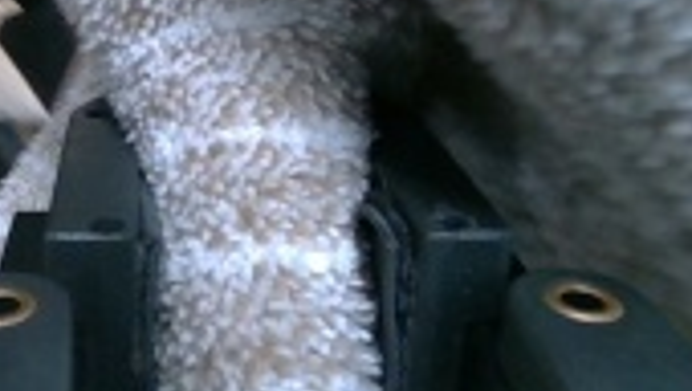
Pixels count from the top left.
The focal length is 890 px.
How far is the spot at (116,34) from the cloth at (258,116)?
=> 17 mm
Camera-to-cloth at (258,116) range?
a. 122 mm
b. 83 mm
=> b.
Could you tell me how far apart the spot at (657,340) and the spot at (628,246) really are?
=> 18 mm
The spot at (567,124) — depth?
a. 21 mm
b. 42 mm
c. 83 mm
=> c.
Along the viewing direction, how far away is the spot at (628,246)?
a. 172 mm
b. 89 mm
=> b.
What depth would a depth sensor at the camera report for the spot at (506,356)?
a. 40 mm
b. 74 mm
c. 251 mm
d. 136 mm
=> b.
Straight-line distance, the spot at (242,287) to the spot at (567,124)?
a. 22 mm
b. 15 mm
c. 32 mm
d. 48 mm
=> c.
Which is farther from the spot the photo was taken from, the spot at (657,340) or the spot at (396,63)?
a. the spot at (657,340)
b. the spot at (396,63)
=> b.
